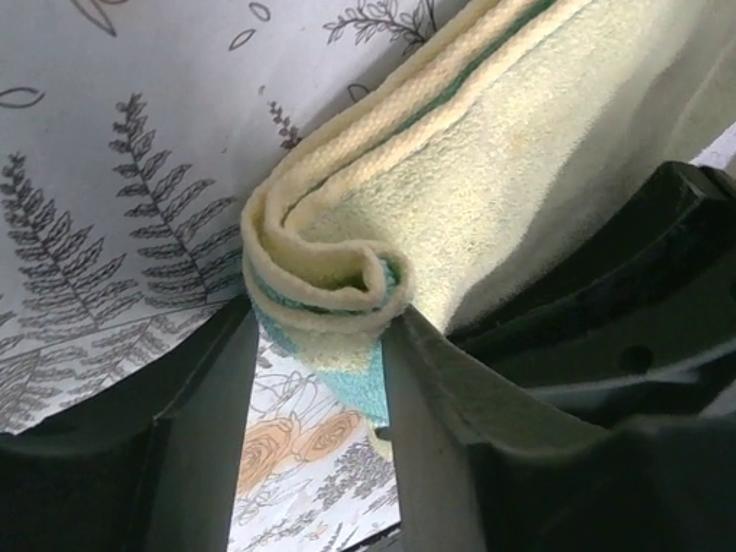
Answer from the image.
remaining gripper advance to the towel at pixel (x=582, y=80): 43 mm
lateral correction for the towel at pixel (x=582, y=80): 65 mm right
